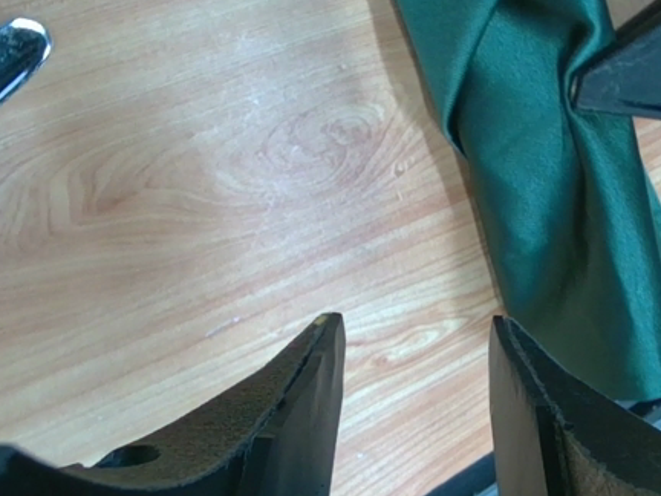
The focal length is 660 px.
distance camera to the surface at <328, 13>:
8.7 inches
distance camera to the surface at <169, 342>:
9.0 inches
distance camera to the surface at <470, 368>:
11.2 inches
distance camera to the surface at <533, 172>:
8.9 inches
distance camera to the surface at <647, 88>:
8.0 inches
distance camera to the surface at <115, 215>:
8.4 inches
